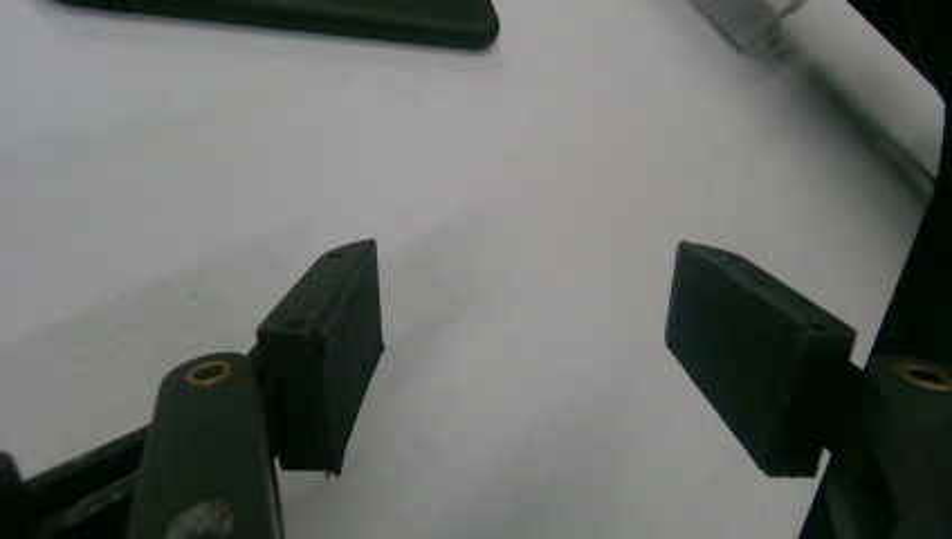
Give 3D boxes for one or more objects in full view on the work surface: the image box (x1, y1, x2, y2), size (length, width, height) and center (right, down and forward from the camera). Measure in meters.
- black plastic object: [258, 240, 384, 474], [0.052, 0.024, 0.054], [-0.034, 0.018, 0.112] m

